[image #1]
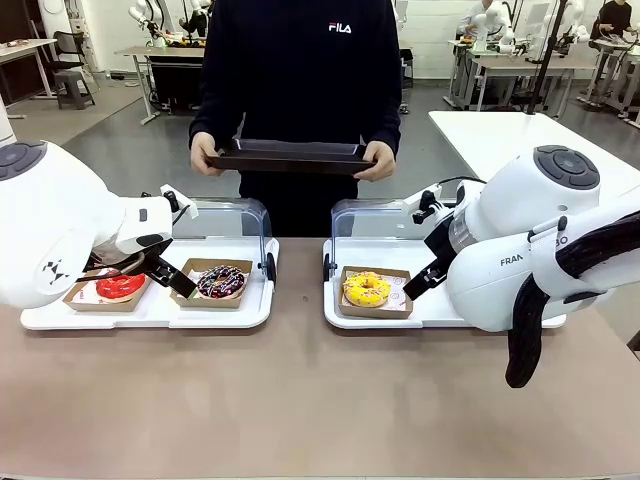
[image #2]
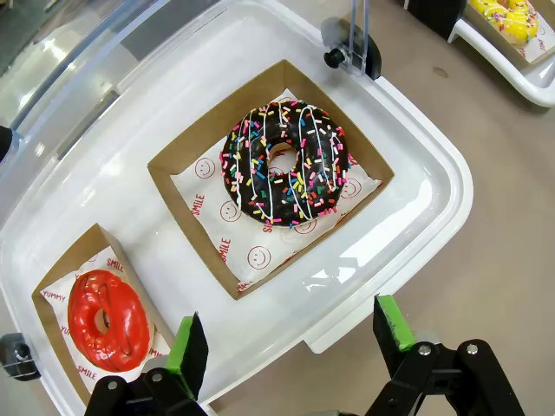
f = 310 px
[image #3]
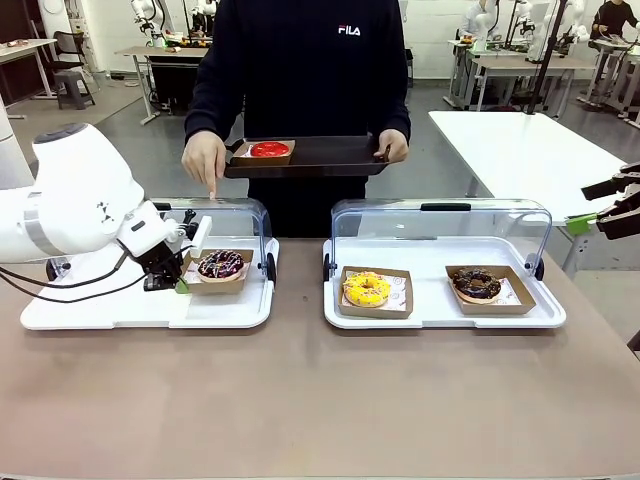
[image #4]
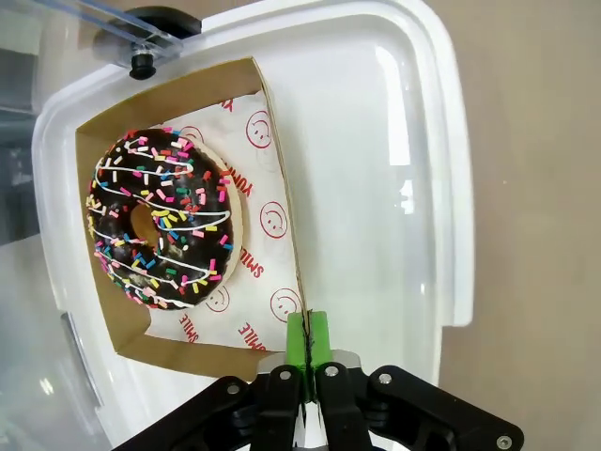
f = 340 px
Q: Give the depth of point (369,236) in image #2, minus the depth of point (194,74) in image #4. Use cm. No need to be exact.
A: 8
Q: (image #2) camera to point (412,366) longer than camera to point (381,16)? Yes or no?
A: no
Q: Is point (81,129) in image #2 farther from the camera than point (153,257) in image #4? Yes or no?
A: yes
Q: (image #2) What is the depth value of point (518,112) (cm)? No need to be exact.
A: 23
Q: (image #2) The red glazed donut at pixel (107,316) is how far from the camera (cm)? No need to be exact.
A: 24
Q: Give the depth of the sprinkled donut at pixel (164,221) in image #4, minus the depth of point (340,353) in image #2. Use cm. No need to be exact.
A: -8
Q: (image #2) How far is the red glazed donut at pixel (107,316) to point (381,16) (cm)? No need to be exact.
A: 39
